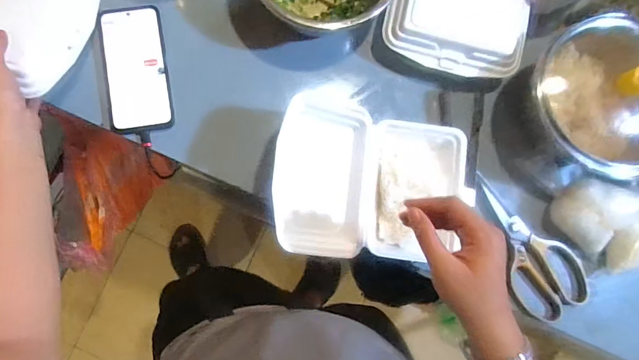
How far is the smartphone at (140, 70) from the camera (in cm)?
55.8
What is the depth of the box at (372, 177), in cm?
51.5
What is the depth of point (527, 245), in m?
0.55
